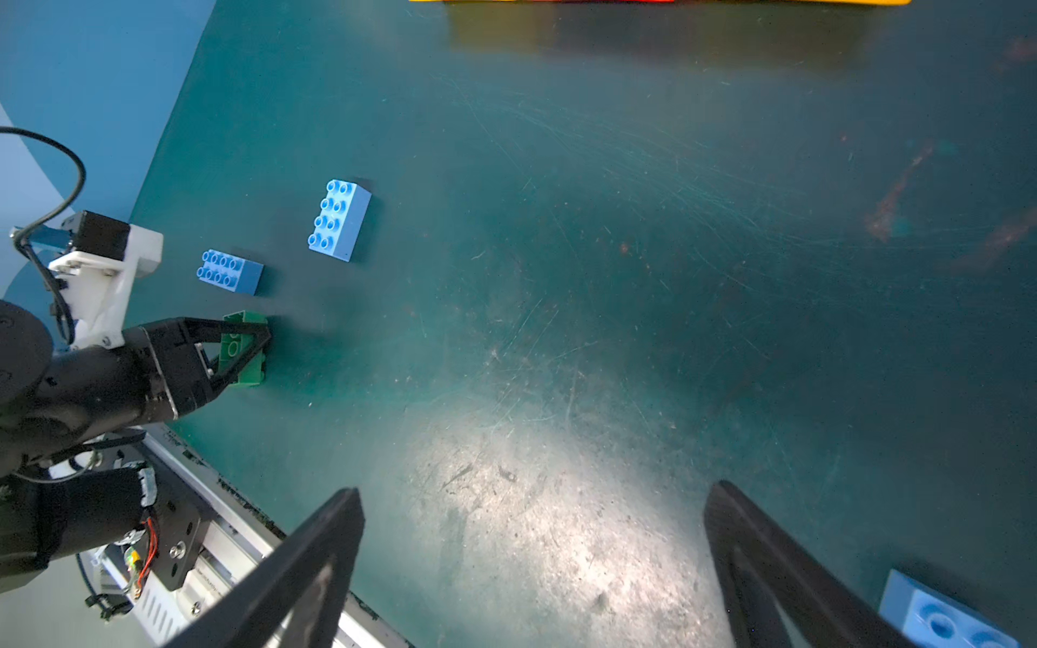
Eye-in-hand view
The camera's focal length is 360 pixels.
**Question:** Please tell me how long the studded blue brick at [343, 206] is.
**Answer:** I'd guess 6.3 cm.

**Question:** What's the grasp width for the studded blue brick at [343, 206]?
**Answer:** Best guess: 3.7 cm.

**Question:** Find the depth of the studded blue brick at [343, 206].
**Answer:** Roughly 32.0 cm.

